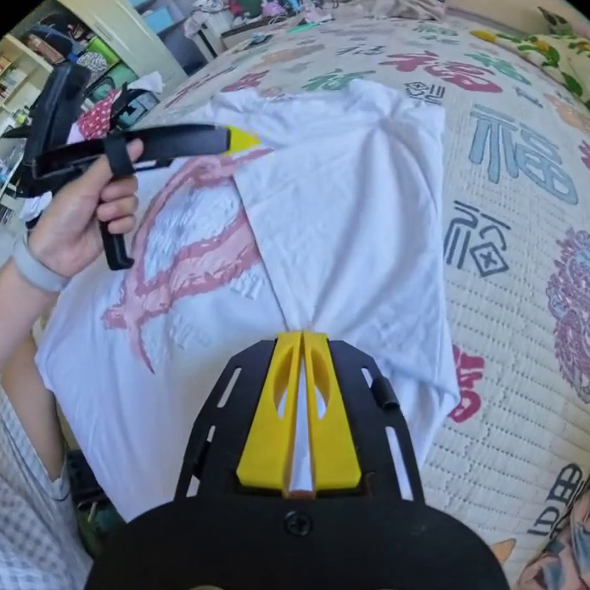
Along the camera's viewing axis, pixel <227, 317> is 18.4 centimetres out.
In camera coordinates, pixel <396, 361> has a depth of 13.6 centimetres.
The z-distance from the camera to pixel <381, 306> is 15.1 centimetres.
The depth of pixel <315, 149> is 22.2 centimetres.
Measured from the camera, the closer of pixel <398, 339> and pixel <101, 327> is pixel <398, 339>.
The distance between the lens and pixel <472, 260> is 14.2 centimetres.
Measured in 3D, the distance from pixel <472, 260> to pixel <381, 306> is 7.6 centimetres.
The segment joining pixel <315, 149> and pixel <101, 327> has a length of 32.1 centimetres.
